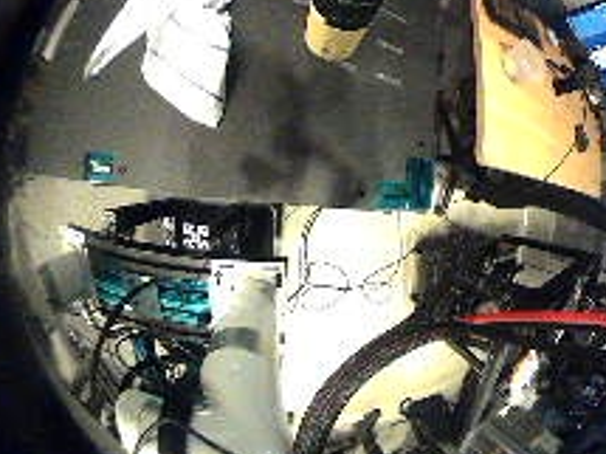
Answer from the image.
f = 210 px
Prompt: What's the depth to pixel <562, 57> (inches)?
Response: 8.6 inches

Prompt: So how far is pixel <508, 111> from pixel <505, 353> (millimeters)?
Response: 622 millimeters

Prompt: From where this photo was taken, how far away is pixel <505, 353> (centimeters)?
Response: 31.0 centimeters

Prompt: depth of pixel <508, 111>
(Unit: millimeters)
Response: 282 millimeters

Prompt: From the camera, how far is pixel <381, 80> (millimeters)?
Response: 266 millimeters

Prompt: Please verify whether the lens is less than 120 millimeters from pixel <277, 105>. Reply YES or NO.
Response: NO

